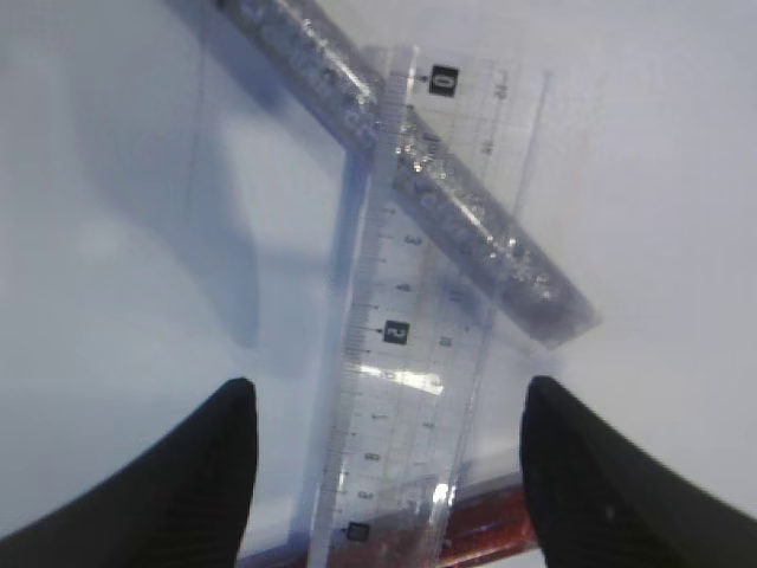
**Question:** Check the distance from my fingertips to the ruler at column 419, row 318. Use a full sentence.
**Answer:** The gap from the gripper tips to the ruler at column 419, row 318 is around 22 millimeters.

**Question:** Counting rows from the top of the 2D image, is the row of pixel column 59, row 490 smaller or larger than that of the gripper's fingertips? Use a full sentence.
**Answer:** The row number is larger for pixel column 59, row 490.

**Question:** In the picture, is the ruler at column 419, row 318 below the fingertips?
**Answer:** No.

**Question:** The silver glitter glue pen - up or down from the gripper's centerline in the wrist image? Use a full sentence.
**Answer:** For pointing at the silver glitter glue pen, the required shift in the wrist image is up.

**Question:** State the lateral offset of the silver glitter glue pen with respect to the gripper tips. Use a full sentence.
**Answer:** The lateral move that lines the hand up with the silver glitter glue pen is 10 millimeters left.

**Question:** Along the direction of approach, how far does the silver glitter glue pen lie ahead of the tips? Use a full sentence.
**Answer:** The gripper's remaining advance to be level with the silver glitter glue pen is 13 millimeters.

